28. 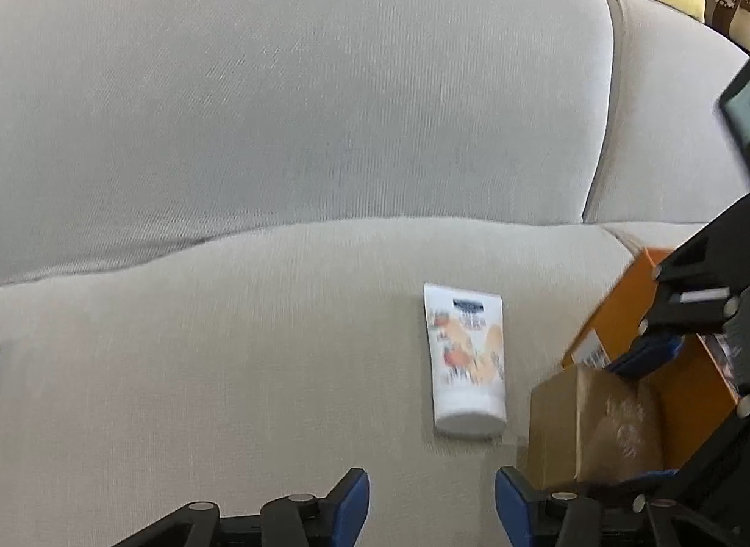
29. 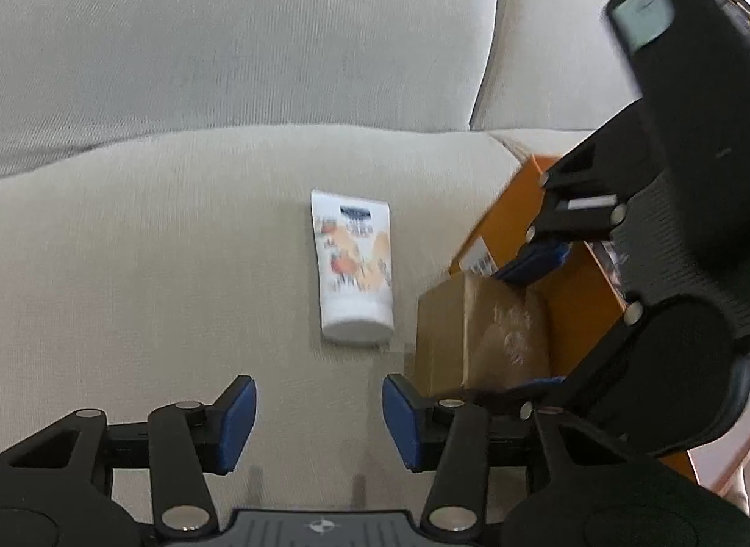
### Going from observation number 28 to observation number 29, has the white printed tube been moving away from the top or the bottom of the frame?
The bottom

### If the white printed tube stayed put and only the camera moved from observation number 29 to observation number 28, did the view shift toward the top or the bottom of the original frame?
The top

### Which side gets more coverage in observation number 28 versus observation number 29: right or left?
Left

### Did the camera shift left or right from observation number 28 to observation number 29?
Right

